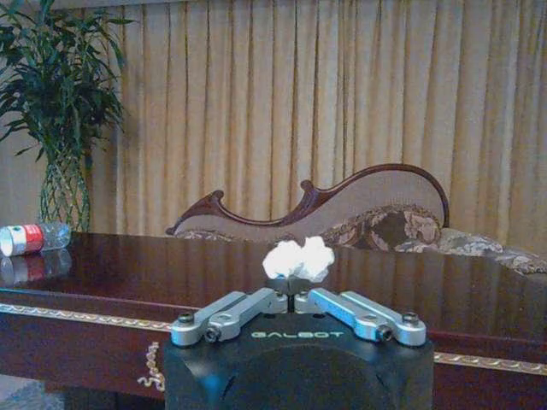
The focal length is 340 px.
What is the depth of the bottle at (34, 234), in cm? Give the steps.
Actual size ≈ 5.8 cm
Opposite edges: (34, 224), (36, 251)
Size in the image = √((36 - 34)² + (251 - 224)²) = 27 px
Distance from the camera = focal length · actual size / size in the image = 340 · 5.8 / 27 = 73.0 cm
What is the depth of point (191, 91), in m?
2.66
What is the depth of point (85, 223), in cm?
227.1
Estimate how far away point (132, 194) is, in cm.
280.8
